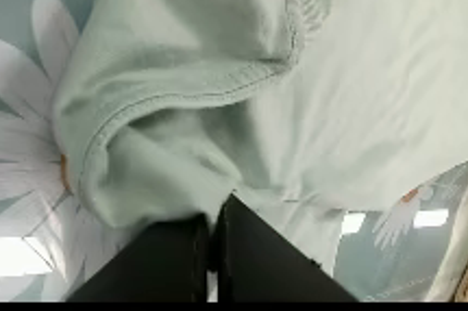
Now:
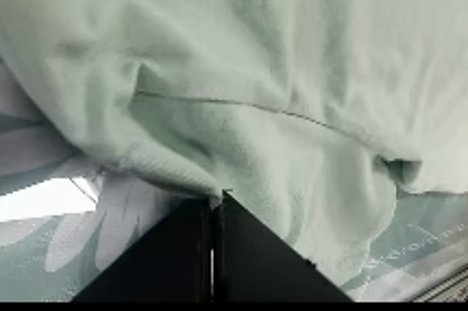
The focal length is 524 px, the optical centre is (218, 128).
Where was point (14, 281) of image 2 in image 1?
out of view
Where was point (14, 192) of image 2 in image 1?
out of view
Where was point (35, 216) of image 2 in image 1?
out of view
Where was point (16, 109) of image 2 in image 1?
out of view
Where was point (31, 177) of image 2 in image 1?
out of view
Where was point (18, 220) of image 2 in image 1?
out of view
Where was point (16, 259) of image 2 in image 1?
out of view
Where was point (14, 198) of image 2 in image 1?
out of view
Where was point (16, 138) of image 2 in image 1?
out of view
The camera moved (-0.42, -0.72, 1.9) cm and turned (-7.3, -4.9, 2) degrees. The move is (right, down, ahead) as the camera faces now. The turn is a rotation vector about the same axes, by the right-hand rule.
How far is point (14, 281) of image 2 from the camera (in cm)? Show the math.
In image 1: out of view, so can't triangulate
Depth by eye ≈ 15.5 cm
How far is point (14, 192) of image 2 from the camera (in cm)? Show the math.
In image 1: out of view, so can't triangulate
Depth by eye ≈ 14.4 cm
